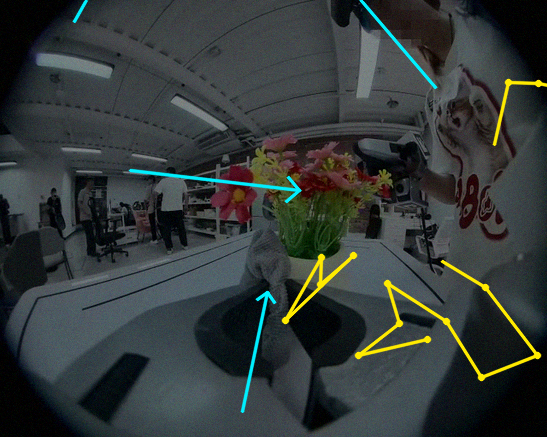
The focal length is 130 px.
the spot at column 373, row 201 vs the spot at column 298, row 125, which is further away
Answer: The spot at column 298, row 125 is further.
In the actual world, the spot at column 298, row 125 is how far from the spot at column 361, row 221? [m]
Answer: I'd say 2.76 m.
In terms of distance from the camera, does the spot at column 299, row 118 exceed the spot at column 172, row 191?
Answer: Yes
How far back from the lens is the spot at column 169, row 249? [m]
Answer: Depth: 2.13 m.
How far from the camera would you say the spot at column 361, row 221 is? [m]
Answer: Depth: 2.56 m.
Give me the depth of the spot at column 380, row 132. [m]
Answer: Maybe 2.07 m.
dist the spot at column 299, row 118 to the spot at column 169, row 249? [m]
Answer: About 3.99 m, straight-line.
